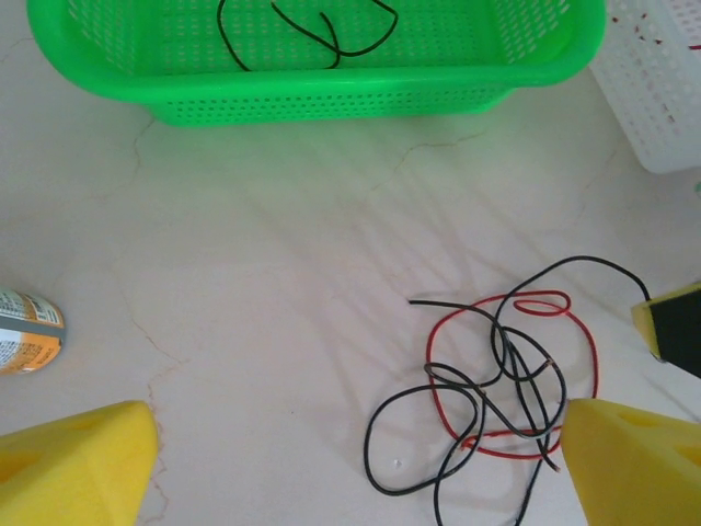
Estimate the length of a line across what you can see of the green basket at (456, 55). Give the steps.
Real span ≈ 33.7 cm
Edge pixels: (52, 63), (587, 63)
Apparent span = 587 - 52 = 535 px
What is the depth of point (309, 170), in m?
0.349
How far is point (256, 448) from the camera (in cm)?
29.6
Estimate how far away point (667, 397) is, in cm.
33.6
